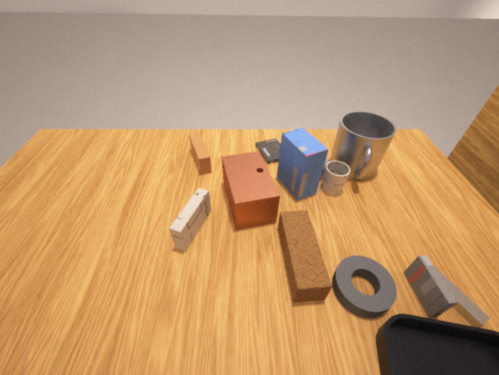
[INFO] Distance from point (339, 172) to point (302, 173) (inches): 3.6 inches
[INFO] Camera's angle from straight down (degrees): 45 deg
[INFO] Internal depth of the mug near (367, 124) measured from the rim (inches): 3.4 inches
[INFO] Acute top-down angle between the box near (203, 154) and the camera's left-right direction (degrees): 69 deg
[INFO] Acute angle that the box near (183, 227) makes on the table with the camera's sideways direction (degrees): 70 deg
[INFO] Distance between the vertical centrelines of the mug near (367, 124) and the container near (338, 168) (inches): 3.1 inches
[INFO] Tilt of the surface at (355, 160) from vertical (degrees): 1 deg
